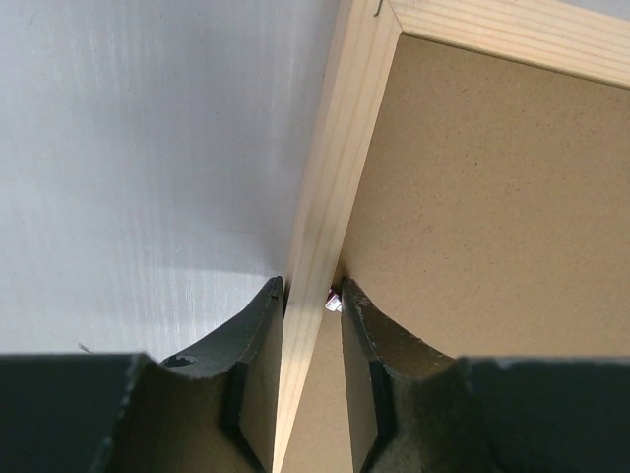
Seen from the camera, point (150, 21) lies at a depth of 101 mm.
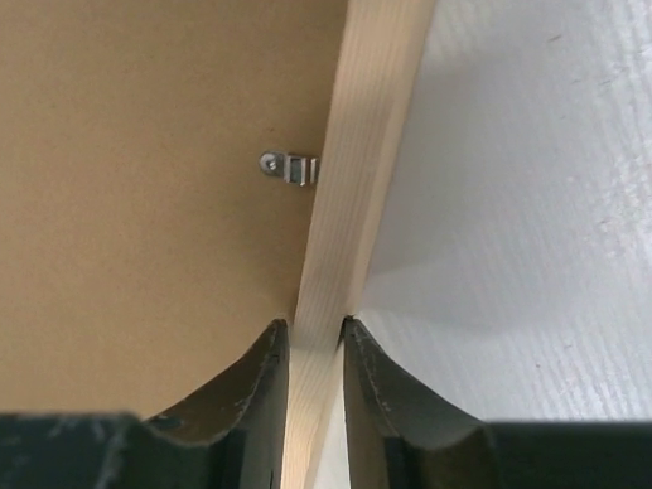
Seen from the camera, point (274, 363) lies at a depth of 103 mm.
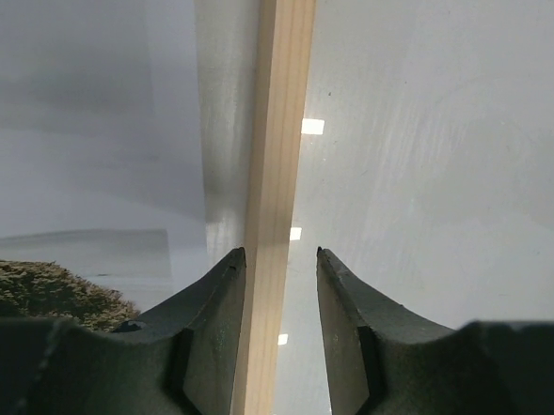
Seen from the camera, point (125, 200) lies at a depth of 151 mm.
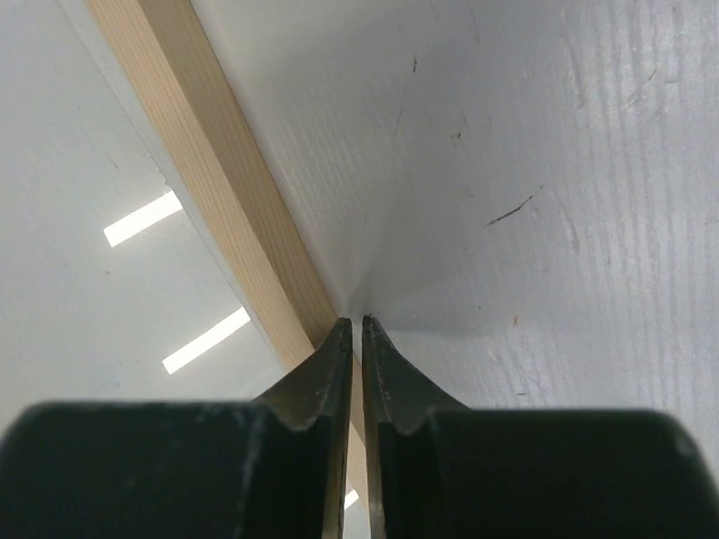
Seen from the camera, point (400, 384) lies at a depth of 88 mm.
